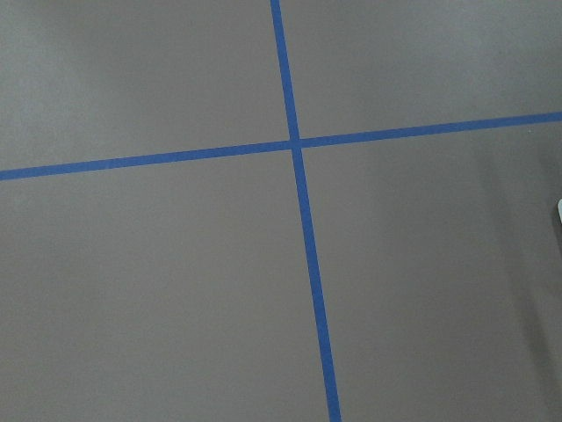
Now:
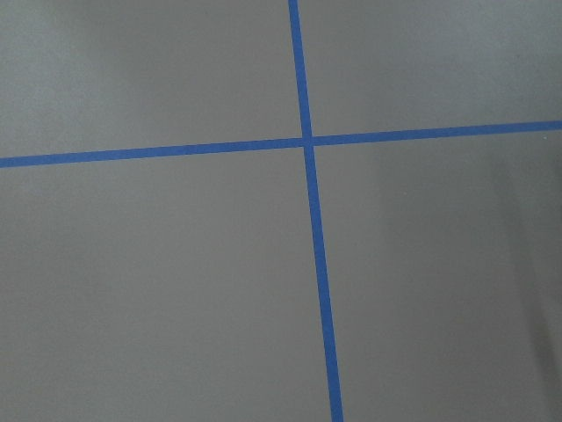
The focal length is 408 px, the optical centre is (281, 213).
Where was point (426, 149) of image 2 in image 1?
[412, 146]
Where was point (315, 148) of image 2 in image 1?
[303, 150]
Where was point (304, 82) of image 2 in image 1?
[290, 85]
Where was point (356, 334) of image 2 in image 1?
[350, 332]
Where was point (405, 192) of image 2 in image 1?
[393, 190]
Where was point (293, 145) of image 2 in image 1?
[281, 148]
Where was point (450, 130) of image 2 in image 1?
[436, 127]
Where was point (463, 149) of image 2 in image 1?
[449, 146]
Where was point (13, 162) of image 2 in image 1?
[5, 175]
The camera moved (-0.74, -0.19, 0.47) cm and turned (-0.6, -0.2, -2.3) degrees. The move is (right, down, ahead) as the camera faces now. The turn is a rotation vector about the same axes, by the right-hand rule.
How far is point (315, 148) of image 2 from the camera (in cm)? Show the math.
In image 1: (303, 150)
Lens distortion: small
With the camera's turn undone = (303, 150) rotated by (0.6, 0.2, 2.3) degrees = (307, 147)
Disparity in x = 307 - 315 = -8 px, too small to triangulate
Estimated depth ≈ 40.6 cm
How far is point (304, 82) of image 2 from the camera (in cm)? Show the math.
In image 1: (290, 85)
Lens distortion: small
With the camera's turn undone = (290, 85) rotated by (0.6, 0.2, 2.3) degrees = (297, 81)
Disparity in x = 297 - 304 = -7 px, too small to triangulate
Estimated depth ≈ 42.1 cm
